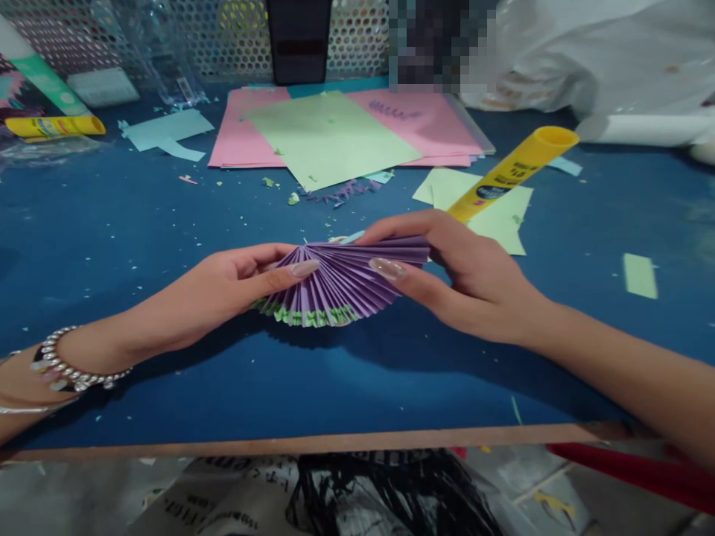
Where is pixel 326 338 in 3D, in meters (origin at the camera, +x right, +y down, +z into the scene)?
(-0.025, 0.073, 0.180)

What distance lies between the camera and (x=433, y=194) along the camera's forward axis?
0.275m

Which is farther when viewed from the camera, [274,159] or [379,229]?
[274,159]

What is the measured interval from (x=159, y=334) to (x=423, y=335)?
7.16 inches

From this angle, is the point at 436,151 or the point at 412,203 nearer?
the point at 412,203

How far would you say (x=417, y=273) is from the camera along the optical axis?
0.131 meters

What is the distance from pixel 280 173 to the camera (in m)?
0.252

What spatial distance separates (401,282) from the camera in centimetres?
13.0

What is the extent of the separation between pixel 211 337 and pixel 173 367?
3.6 cm

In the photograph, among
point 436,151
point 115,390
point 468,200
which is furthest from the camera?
point 436,151

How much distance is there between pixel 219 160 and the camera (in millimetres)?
240

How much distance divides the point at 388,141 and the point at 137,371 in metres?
0.394

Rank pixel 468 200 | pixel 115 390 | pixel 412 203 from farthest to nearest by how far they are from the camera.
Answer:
pixel 412 203
pixel 468 200
pixel 115 390

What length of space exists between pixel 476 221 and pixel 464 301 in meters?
0.171

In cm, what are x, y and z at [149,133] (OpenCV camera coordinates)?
(-26.1, -23.0, 24.1)

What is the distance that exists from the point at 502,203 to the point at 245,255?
27.2 centimetres

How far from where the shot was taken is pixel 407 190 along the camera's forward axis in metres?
0.272

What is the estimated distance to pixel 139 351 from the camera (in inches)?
4.09

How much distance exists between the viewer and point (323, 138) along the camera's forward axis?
0.934 ft

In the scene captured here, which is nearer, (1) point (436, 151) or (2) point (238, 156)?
(2) point (238, 156)

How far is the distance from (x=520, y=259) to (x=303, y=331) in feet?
0.702

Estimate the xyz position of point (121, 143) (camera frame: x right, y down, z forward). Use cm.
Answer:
(-29.2, -20.9, 22.8)

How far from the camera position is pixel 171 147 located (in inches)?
9.32
